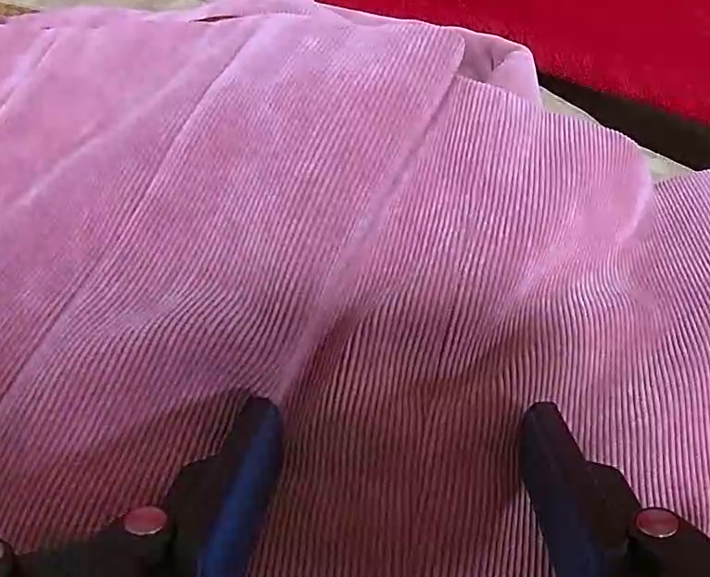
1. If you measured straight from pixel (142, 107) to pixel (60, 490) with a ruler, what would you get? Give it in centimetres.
11.8
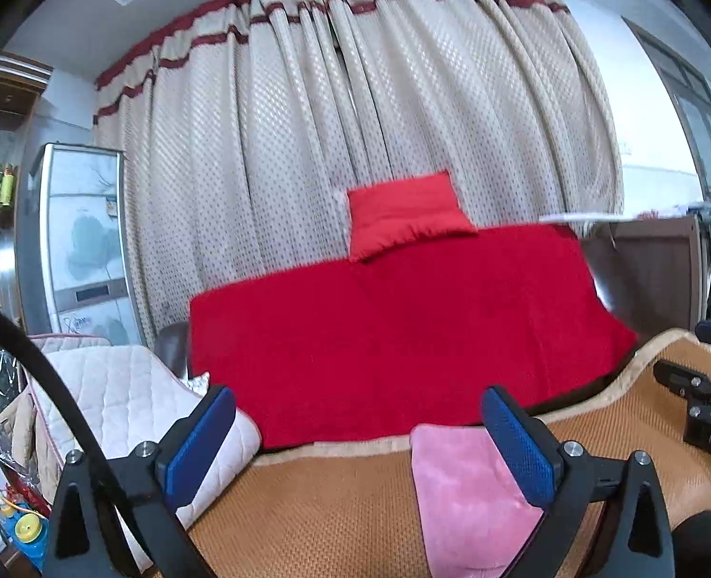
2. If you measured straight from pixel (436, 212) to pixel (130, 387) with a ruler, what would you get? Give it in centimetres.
110.1
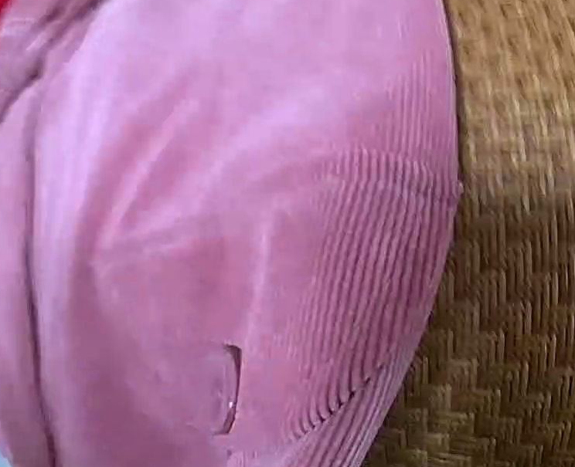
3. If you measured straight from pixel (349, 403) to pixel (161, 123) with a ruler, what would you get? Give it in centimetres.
11.1
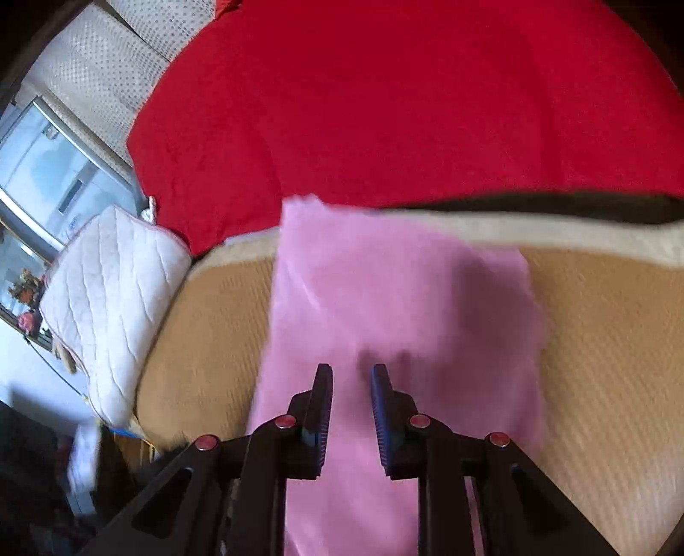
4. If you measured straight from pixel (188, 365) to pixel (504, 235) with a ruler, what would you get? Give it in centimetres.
47.1
